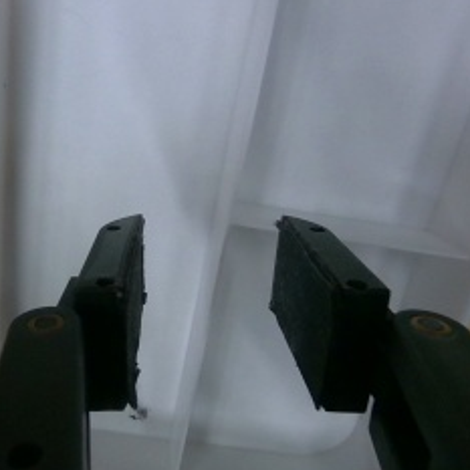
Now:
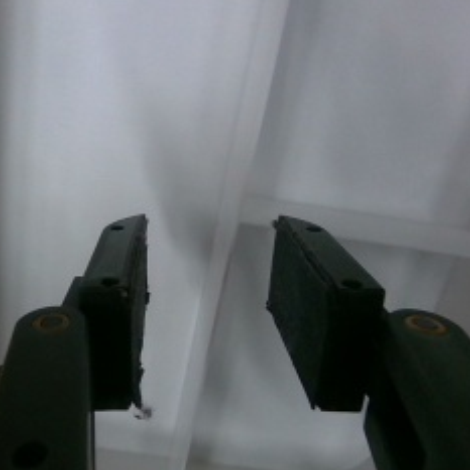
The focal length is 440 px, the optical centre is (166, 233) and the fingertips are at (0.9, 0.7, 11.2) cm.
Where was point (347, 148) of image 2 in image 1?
[325, 158]
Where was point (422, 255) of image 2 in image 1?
[389, 252]
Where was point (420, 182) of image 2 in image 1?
[387, 188]
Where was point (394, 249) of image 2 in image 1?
[366, 247]
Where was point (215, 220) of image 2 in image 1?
[211, 222]
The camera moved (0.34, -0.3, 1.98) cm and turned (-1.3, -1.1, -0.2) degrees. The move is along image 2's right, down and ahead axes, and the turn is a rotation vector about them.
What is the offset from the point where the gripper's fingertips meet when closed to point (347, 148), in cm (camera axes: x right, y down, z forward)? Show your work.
In image 1: (325, 158)
Lens distortion: small, but there's too little parallax to triangulate reliably
Estimated depth ≈ 12.7 cm
Right of the camera = (x - centre x) · depth / focal length = (347 - 166) · 12.7 / 440 = 5.2 cm
Down from the camera = (y - centre y) · depth / focal length = (148 - 233) · 12.7 / 440 = -2.5 cm
Offset = (right, down, depth) - fingertips = (5.2, -2.5, 12.7) - (0.9, 0.7, 11.2) = (4.3, -3.2, 1.5) cm
Between the fingers? no
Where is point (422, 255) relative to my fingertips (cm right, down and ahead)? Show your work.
In image 1: (389, 252)
Lens distortion: small, but there's too little parallax to triangulate reliably
Estimated depth ≈ 13.8 cm
Right of the camera = (x - centre x) · depth / focal length = (422 - 166) · 13.8 / 440 = 8.0 cm
Down from the camera = (y - centre y) · depth / focal length = (255 - 233) · 13.8 / 440 = 0.7 cm
Offset = (right, down, depth) - fingertips = (8.0, 0.7, 13.8) - (0.9, 0.7, 11.2) = (7.1, 0.0, 2.6) cm
Between the fingers? no
